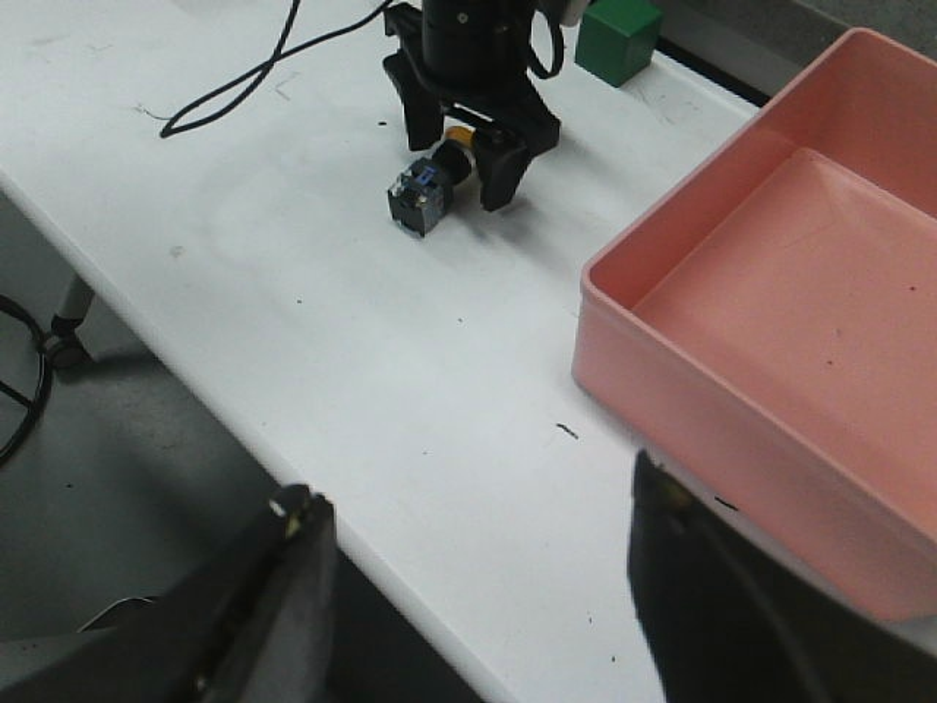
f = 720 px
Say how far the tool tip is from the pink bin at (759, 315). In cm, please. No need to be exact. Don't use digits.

forty-one centimetres

